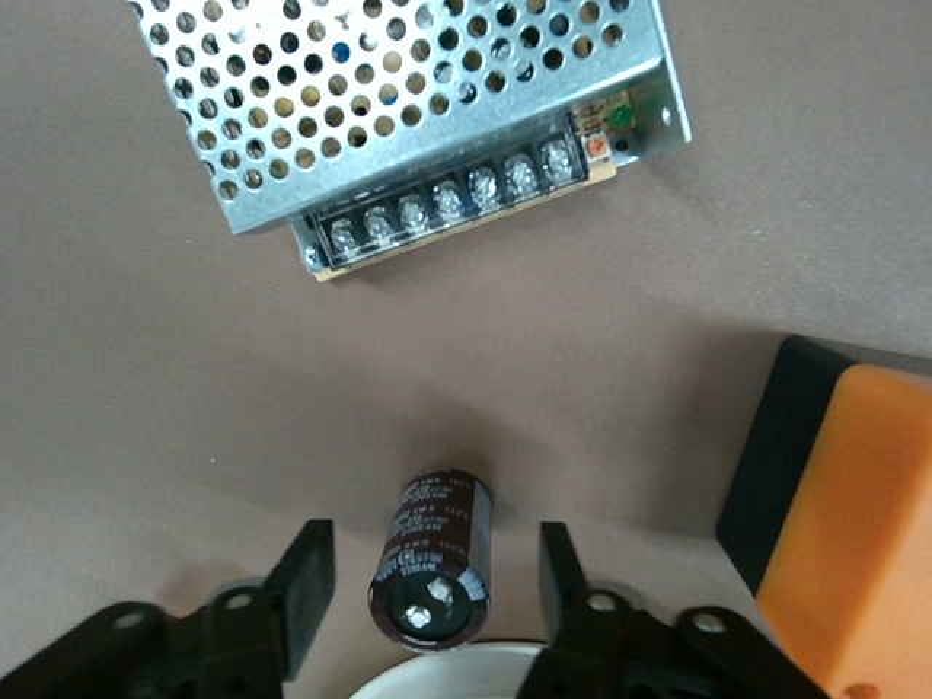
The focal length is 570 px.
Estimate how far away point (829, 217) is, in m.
0.150
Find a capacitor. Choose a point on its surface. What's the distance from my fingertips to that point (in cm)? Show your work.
Where the fingertips would meet: at (435, 569), depth ≈ 16.4 cm
Capacitor: at (428, 590), depth ≈ 13.5 cm
Forward = object depth − fingertip depth = 13.5 − 16.4 = -2.9 cm
Right of the fingertips ≈ 0.0 cm
Down from the fingertips ≈ -0.6 cm
Distance = √(forward² + right² + down²) = √((-2.9)² + 0.0² + (-0.6)²) = 3.0 cm
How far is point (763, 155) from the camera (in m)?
0.147
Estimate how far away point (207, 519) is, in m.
0.187
